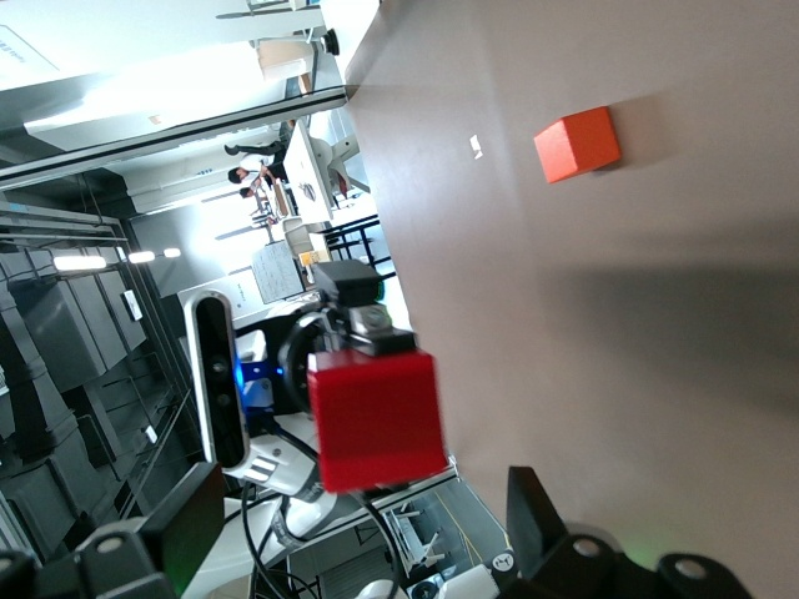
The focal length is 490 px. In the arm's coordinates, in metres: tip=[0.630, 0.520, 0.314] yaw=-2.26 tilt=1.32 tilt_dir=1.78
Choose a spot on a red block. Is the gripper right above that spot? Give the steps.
Red block: pixel (375, 418)
Going straight down, the gripper lands: right of the picture
Error right in the picture ≈ -0.025 m
Error up in the picture ≈ -0.018 m
Picture right, in the arm's axes = (cos(yaw), sin(yaw)) = (cos(-2.26), sin(-2.26)) = (-0.636, -0.772)
Picture up, in the arm's axes = (-sin(yaw), cos(yaw)) = (0.772, -0.636)
Move = error right × picture right + error up × picture up = -0.025 × (-0.636, -0.772) + (-0.018) × (0.772, -0.636) = (0.002, 0.031) m
Goal = tip + move = (0.630, 0.520) + (0.002, 0.031) = (0.632, 0.551) m
Distance to move = √(0.002² + 0.031²) = 0.031 m
Lined up (within 0.02 m)? 0.031 ≥ 0.02, so no
